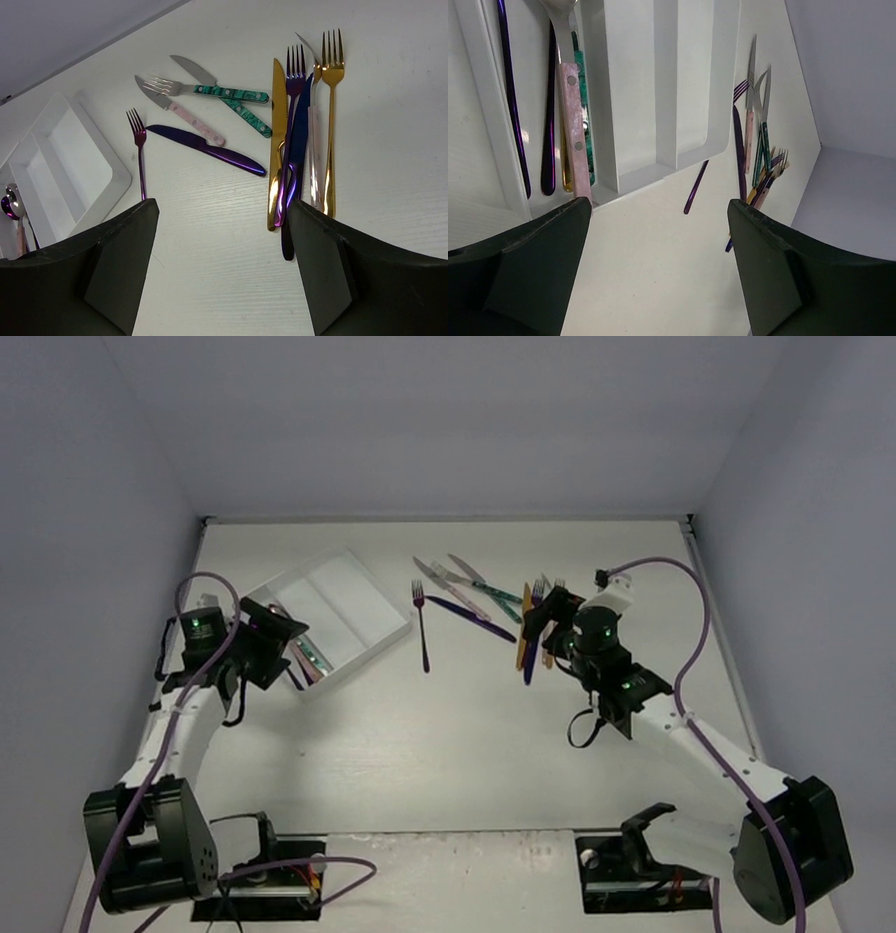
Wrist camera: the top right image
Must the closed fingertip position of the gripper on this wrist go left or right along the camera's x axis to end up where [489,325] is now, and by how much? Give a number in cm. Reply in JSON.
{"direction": "left", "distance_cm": 4.2}

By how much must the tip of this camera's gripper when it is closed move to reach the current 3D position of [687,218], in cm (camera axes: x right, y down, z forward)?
(3.3, 5.1, 25.8)

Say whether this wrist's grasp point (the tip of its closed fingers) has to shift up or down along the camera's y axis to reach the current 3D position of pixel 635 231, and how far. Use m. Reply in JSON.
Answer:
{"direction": "down", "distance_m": 0.054}

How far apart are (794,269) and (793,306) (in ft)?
0.034

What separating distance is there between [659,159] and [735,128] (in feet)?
0.590

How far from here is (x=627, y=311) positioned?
35.7 cm

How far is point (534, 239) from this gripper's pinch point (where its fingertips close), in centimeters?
7.1

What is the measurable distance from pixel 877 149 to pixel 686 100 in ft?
2.446

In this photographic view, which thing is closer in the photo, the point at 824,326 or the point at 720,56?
the point at 824,326

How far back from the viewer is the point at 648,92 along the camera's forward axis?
0.933 feet

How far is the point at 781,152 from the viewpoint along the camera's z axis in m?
0.625

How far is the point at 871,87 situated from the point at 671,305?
0.603m

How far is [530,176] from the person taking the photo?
0.701 ft

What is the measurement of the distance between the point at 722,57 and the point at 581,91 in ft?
0.653

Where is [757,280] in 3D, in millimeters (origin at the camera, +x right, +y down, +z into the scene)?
(33, 41, 102)

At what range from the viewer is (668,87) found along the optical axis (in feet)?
0.925

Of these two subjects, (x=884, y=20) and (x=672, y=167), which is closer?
(x=672, y=167)

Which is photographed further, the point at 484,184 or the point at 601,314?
the point at 601,314

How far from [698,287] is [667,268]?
124 mm

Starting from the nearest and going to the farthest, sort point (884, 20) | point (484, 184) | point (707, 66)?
point (484, 184) < point (707, 66) < point (884, 20)

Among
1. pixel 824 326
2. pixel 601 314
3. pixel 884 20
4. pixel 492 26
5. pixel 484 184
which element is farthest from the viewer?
pixel 884 20

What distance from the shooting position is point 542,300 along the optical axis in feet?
0.316

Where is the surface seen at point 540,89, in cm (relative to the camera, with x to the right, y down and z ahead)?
(-9.6, -6.1, 20.2)

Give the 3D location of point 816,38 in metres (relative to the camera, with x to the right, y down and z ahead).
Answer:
(0.289, -0.263, 0.531)

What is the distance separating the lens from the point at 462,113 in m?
0.176

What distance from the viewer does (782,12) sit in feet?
1.524

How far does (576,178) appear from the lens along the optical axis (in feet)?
0.665
